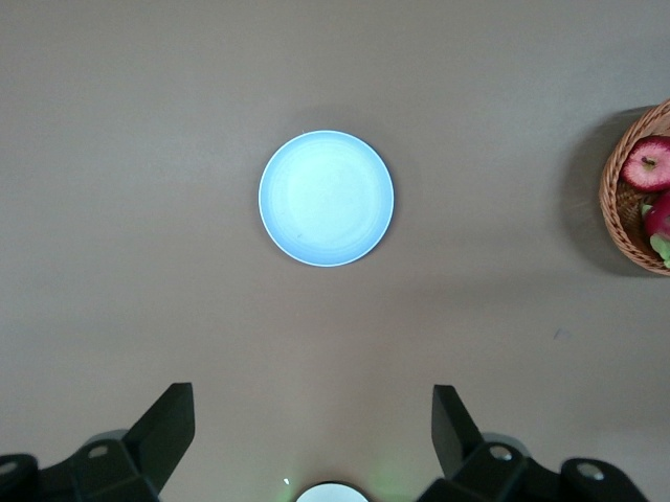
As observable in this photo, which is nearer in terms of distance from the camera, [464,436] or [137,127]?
[464,436]

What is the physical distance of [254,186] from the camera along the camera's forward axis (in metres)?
0.619

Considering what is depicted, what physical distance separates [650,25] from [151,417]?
0.753 m

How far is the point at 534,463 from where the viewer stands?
107 mm

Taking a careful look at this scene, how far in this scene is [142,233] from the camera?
639 mm

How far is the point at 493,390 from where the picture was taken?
0.658 metres

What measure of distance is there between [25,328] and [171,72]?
0.489 meters

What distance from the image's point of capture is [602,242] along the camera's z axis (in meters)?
0.612

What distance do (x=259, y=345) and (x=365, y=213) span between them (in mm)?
275

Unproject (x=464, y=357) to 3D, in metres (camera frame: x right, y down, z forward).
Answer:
(0.202, 0.163, 0.651)

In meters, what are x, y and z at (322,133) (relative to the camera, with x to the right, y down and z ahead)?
(-0.022, -0.178, 0.588)

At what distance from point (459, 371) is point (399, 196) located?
300 mm

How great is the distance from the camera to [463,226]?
0.616 meters

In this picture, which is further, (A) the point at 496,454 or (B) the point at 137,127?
(B) the point at 137,127

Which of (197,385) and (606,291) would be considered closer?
(606,291)

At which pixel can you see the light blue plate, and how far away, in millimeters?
(328, 198), 614 millimeters

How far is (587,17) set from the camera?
22.10 inches

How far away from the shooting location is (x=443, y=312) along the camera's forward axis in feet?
2.099
